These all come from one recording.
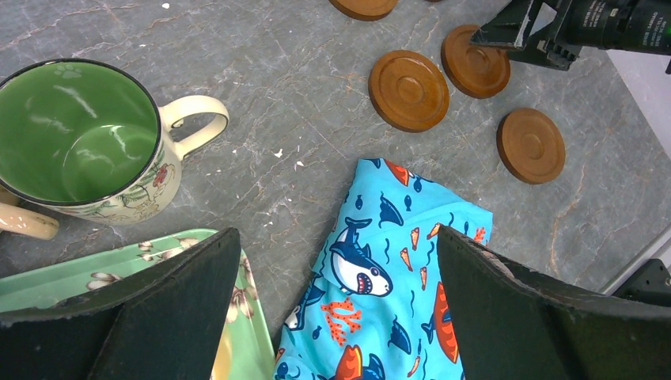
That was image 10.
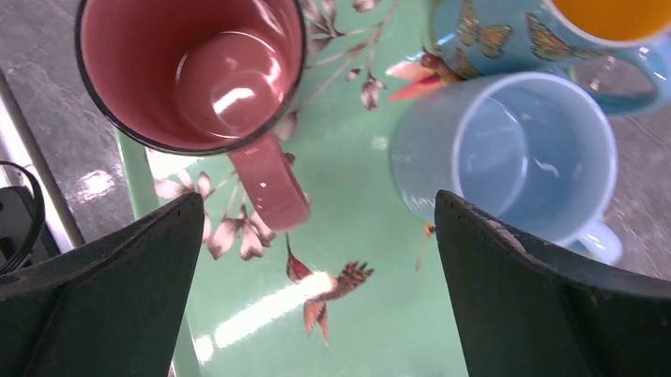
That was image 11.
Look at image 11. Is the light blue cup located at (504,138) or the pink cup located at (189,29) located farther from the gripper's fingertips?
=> light blue cup
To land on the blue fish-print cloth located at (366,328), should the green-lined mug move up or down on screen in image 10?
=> down
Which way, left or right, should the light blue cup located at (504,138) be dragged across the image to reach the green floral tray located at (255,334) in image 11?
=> left
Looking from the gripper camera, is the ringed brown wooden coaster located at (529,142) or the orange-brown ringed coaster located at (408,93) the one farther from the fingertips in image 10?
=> ringed brown wooden coaster
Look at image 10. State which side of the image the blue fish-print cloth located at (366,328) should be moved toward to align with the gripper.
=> left
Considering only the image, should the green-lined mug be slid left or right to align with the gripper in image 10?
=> right
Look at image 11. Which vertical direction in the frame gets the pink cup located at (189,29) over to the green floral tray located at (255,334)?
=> down
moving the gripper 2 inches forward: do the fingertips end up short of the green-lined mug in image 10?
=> Yes.
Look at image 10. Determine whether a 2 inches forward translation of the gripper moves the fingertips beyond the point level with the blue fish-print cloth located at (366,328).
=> Yes.
